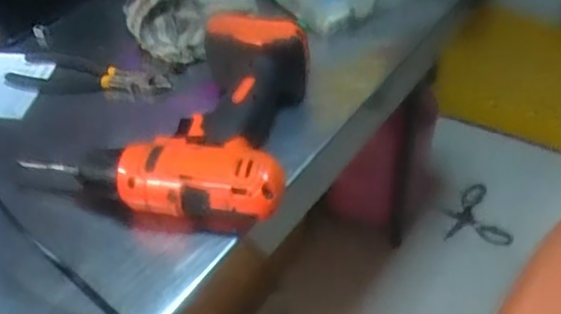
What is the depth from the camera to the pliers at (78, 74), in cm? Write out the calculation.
Opposite edges: (9, 71), (155, 96)
Physical span across the view ≈ 13.7 cm
Span in pixels = √((155 − 9)² + (96 − 71)²) = 148 px
Focal length ≈ 600 px
Depth = focal length × physical span ÷ span in pixels = 600 × 13.7 ÷ 148 = 55.5 cm
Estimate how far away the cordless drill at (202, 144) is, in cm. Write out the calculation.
Opposite edges: (18, 165), (279, 165)
Physical span across the view ≈ 20.3 cm
Span in pixels = 279 − 18 = 261 px
Depth = focal length × physical span ÷ span in pixels = 600 × 20.3 ÷ 261 = 46.7 cm
